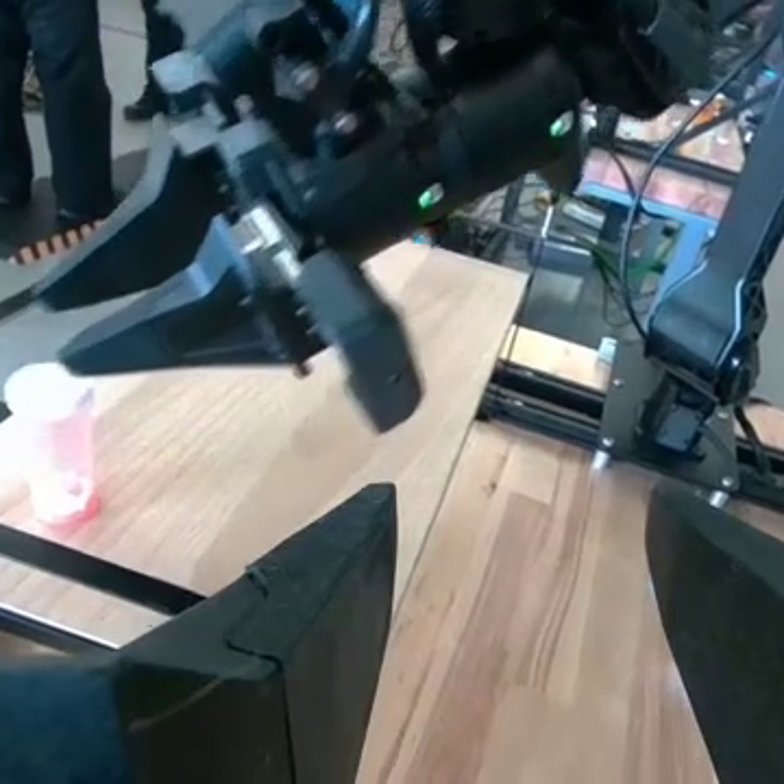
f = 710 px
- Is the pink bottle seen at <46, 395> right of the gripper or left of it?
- Pretty sure it's left.
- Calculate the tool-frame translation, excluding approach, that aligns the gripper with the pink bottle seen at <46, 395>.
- You'd move 161mm left and 29mm down.
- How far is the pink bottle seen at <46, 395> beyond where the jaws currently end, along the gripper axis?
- Estimated 137mm.
